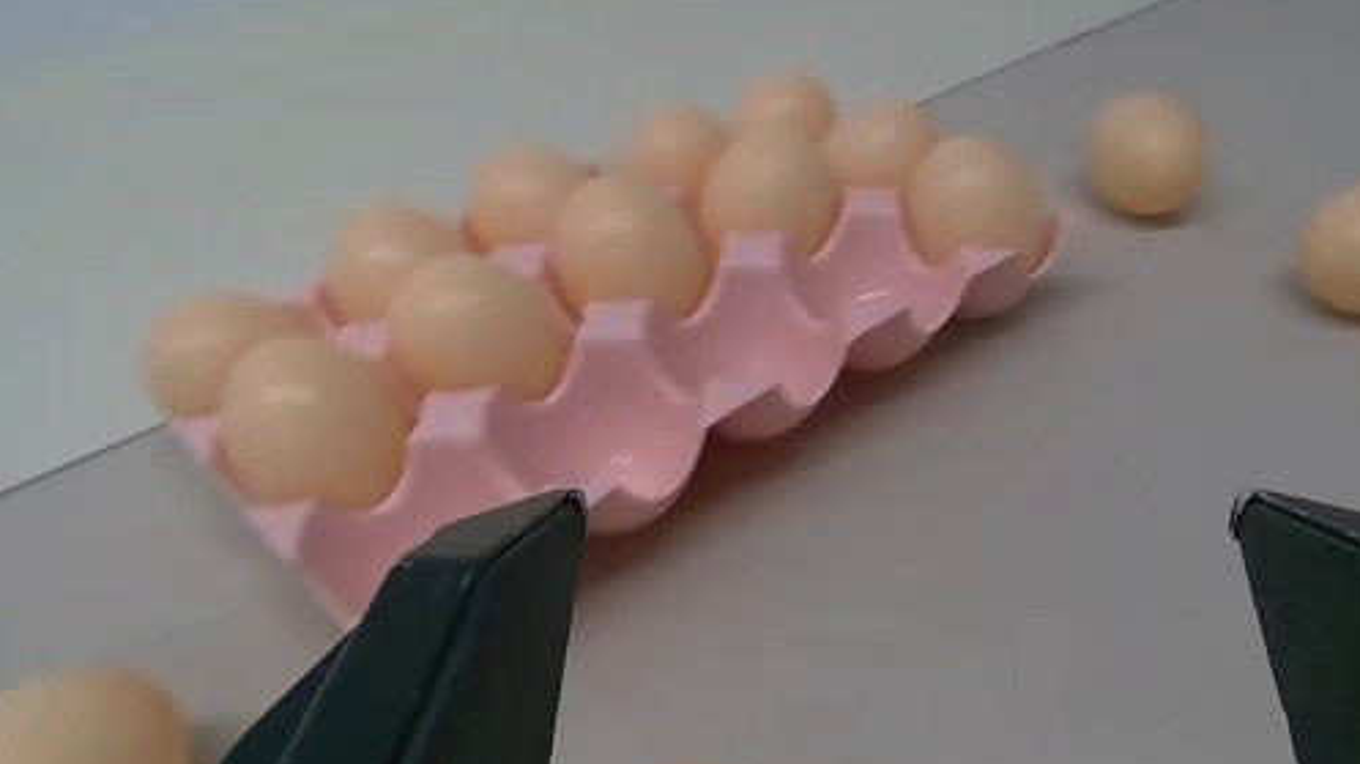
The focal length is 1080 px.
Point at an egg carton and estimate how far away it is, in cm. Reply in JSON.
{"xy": [871, 308], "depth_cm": 26.5}
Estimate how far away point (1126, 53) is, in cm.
48.8
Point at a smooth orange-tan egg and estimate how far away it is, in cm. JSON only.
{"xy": [318, 423], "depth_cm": 23.3}
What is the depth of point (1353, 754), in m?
0.08
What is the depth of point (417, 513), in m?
0.24
